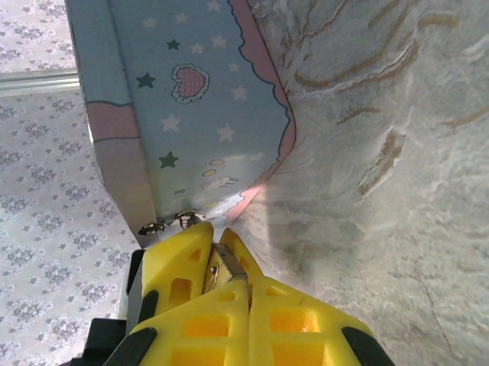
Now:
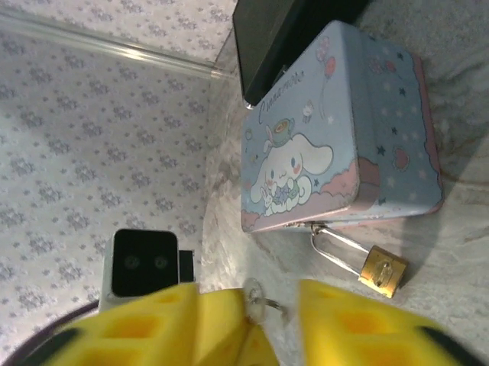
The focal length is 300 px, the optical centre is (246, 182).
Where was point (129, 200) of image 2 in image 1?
[105, 235]
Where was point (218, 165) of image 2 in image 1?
hidden
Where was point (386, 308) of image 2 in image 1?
on the gripper
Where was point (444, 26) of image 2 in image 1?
out of view
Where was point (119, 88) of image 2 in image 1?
[58, 124]
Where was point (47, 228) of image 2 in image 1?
[28, 292]
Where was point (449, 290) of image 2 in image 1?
[367, 282]
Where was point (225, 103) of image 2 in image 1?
hidden
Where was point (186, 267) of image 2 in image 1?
moved
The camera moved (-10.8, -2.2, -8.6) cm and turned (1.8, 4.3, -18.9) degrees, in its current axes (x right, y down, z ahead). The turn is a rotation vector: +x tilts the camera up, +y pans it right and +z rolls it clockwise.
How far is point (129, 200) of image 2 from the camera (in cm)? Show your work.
Same point in image 1: (105, 235)
Lens distortion: small
With the camera's turn undone = (105, 235) rotated by (-1.8, -4.3, 18.9) degrees = (64, 192)
Shift in x = 64 - 129 = -65 px
Pixels from centre = 64 - 246 = -182 px
Depth = (focal length · move right - pixels from centre · move ahead) / shift = (300 · (-10.8) - (-182) · (-8.6)) / (-65) = (-3240 - 1565.2) / (-65) = -4805.2 / (-65) = 73.9 cm
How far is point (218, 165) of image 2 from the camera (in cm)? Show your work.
Same point in image 1: hidden, so can't triangulate
Depth by eye ≈ 68.1 cm
